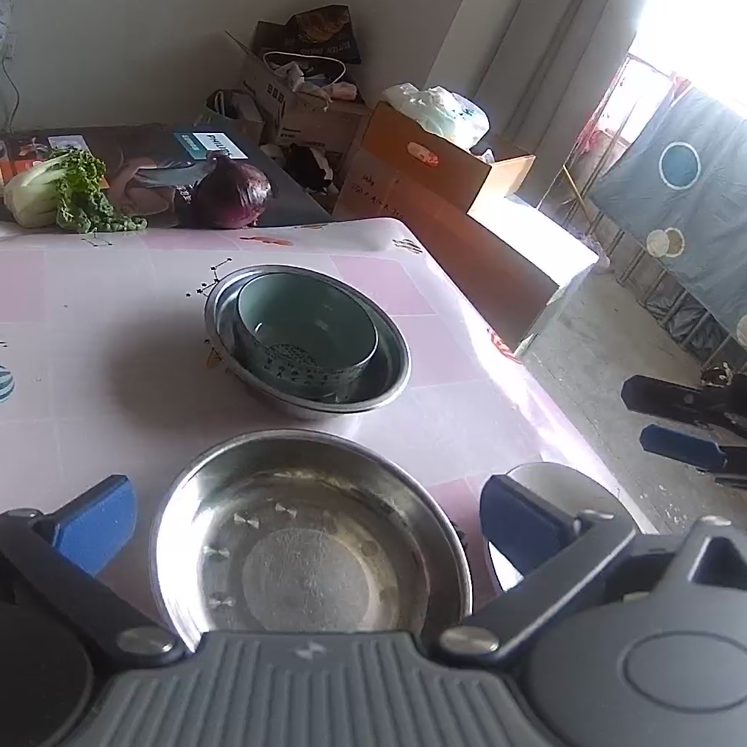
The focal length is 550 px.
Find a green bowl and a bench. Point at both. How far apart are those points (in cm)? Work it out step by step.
Green bowl: pixel (303, 333), depth ~ 45.9 cm
Bench: pixel (45, 307), depth ~ 41.4 cm
Offset across the image ~ 21.2 cm
Depth offset = 45.9 - 41.4 = 4.5 cm
Straight-line distance = sqrt(offset across the image**2 + depth offset**2) = sqrt(21.2**2 + 4.5**2) = 21.7 cm
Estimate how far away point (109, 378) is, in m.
0.39
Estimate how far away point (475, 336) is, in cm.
58.5
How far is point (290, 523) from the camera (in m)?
0.34
